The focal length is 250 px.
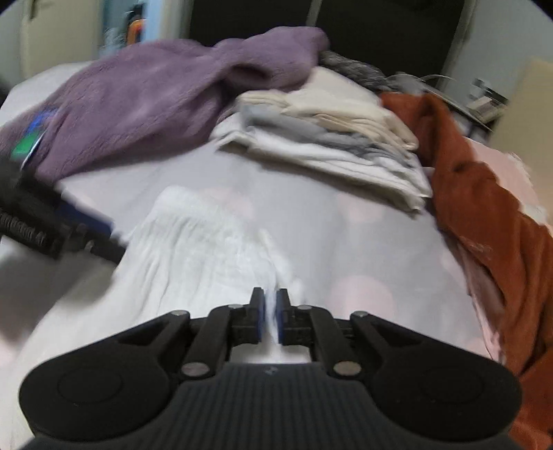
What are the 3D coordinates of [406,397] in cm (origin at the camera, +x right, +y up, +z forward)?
(3.0, -3.7, 4.3)

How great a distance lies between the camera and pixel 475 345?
0.20 m

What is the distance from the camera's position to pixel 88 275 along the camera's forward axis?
17.4cm

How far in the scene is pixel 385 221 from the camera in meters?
0.32

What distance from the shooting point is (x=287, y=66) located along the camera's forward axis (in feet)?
1.04

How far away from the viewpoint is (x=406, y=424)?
1.40 inches

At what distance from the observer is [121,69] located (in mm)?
276

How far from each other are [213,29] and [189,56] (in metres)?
1.49

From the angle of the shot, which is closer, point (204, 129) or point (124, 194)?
point (124, 194)

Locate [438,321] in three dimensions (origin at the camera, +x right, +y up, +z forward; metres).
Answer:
(0.177, -0.096, 0.223)

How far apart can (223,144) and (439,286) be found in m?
0.33

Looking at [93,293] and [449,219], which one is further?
[449,219]

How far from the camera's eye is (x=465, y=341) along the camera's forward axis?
0.21 m

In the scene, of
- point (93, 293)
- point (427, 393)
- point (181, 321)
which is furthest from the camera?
point (93, 293)

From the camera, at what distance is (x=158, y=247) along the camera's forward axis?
162 mm

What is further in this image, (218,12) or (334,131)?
(218,12)

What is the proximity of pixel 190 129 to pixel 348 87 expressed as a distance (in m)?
0.27

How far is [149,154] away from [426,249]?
15.21 inches

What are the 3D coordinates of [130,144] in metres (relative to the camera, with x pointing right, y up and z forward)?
(-0.179, 0.109, 0.275)

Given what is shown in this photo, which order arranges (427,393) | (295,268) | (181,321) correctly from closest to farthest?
(427,393) → (181,321) → (295,268)

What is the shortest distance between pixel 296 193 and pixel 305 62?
0.753 ft

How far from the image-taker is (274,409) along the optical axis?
4.3cm

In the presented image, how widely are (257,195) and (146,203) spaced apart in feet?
0.41
